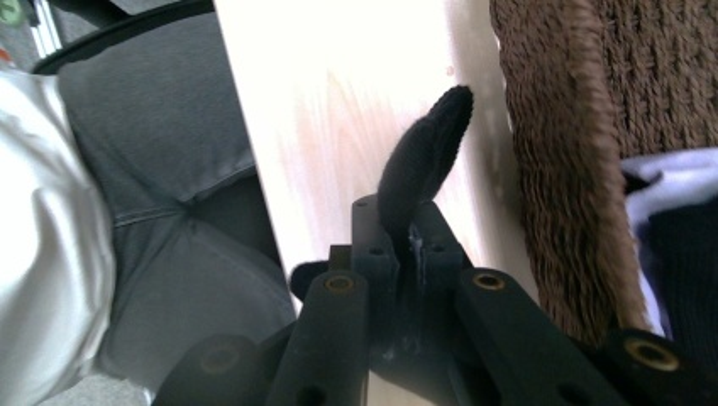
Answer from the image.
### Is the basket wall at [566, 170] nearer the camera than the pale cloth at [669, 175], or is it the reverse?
I'd say the basket wall.

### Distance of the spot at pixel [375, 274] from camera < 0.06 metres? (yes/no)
no

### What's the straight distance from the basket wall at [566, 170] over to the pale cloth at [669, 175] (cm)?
Roughly 7.5 centimetres.

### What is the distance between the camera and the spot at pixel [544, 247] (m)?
Around 0.201 metres.

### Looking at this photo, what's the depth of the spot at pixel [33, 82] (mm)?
It's roughly 383 millimetres from the lens.

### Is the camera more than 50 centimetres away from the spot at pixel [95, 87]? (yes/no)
no

